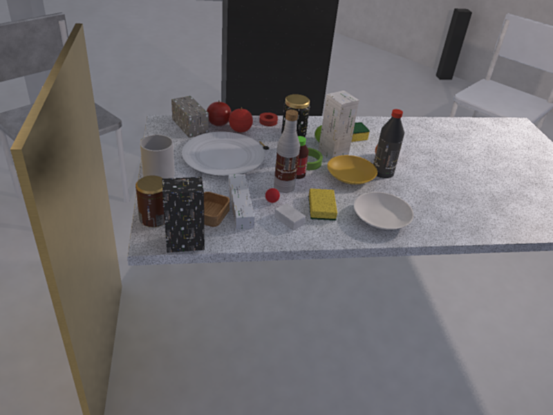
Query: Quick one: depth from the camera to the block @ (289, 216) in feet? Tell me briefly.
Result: From the lens, the block @ (289, 216) is about 4.3 ft away.
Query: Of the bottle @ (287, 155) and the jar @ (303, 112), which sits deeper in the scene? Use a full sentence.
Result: In this photo, of the bottle @ (287, 155) and the jar @ (303, 112), the more distant one is the jar.
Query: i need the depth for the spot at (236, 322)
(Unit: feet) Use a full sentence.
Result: From the viewpoint of this photo, the spot at (236, 322) is 6.9 ft away.
